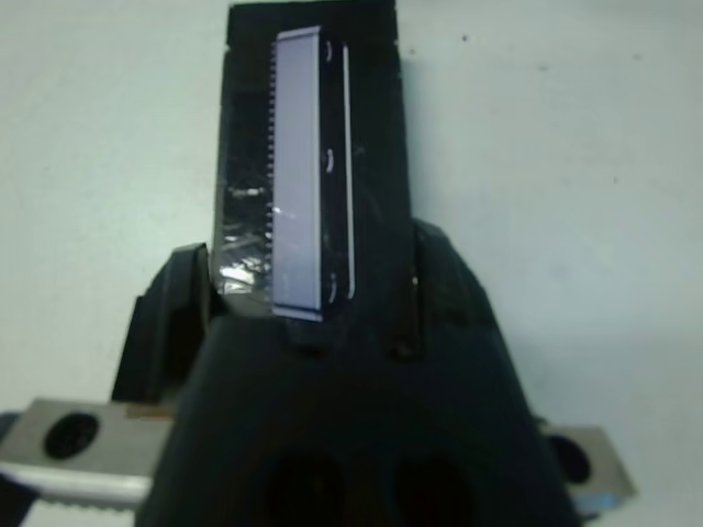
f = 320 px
Between the spot at [537, 170] and the spot at [491, 475], the greater distance from the camera belongs to the spot at [537, 170].
The scene depth at the spot at [140, 284] is 12.2 cm.
The estimated depth of the spot at [15, 390] from the camera is 12.0 cm.
Measured from the camera, the farther of the spot at [645, 240] and the spot at [70, 114] is the spot at [70, 114].
The distance from the camera to the spot at [666, 301] comes out to 10.1 cm.
